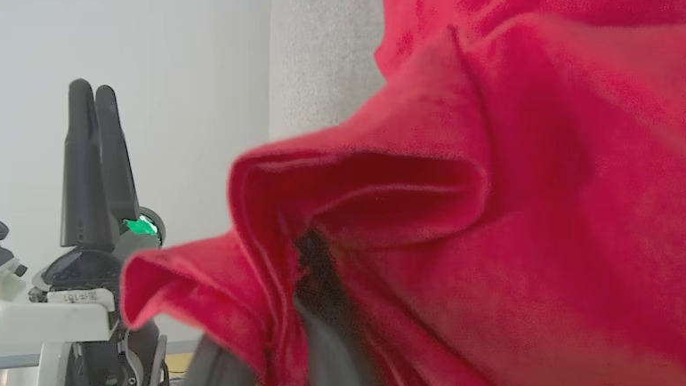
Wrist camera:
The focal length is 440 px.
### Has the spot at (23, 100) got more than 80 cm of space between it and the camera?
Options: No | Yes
No

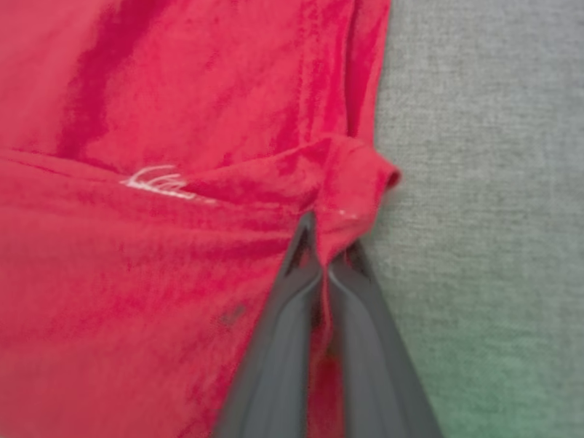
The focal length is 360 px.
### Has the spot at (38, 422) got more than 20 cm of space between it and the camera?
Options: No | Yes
No

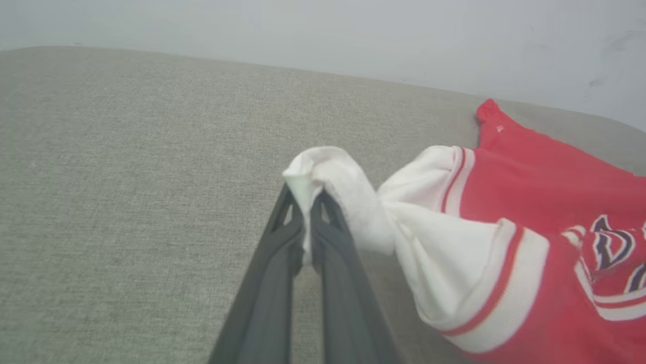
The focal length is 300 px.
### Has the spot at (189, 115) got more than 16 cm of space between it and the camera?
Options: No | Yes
Yes

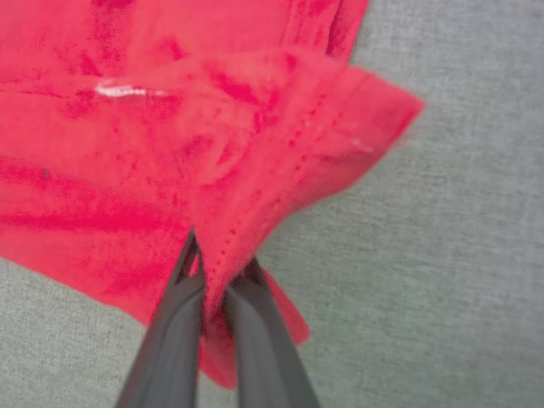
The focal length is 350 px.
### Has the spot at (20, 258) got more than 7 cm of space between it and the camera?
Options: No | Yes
Yes

